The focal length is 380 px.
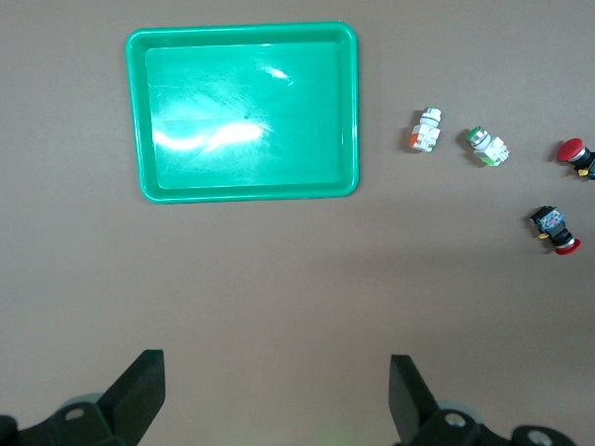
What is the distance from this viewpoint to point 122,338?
2.144 feet

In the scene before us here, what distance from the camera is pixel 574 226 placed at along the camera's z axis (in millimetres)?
632

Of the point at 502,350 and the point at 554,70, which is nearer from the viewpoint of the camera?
the point at 554,70

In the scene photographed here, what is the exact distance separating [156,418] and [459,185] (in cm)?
66.4

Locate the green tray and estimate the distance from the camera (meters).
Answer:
[248,109], 0.596 meters

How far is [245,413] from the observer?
68.0 cm

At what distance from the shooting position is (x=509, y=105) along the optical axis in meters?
0.600

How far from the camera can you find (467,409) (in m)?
0.684

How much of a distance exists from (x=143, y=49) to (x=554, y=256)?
740 mm

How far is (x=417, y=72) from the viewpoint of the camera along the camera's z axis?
591 millimetres

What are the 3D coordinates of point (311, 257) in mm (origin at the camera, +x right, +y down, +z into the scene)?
(24, 58, 635)

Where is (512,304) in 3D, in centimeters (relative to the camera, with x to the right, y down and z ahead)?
(37.3, 14.1, 65.3)

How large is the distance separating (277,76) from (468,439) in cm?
57.2

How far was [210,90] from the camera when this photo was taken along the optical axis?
591 mm

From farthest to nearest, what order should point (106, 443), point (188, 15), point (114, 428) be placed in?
point (188, 15), point (114, 428), point (106, 443)

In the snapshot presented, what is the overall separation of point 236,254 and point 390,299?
271mm

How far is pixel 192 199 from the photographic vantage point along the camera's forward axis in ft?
1.966

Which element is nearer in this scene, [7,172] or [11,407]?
[7,172]
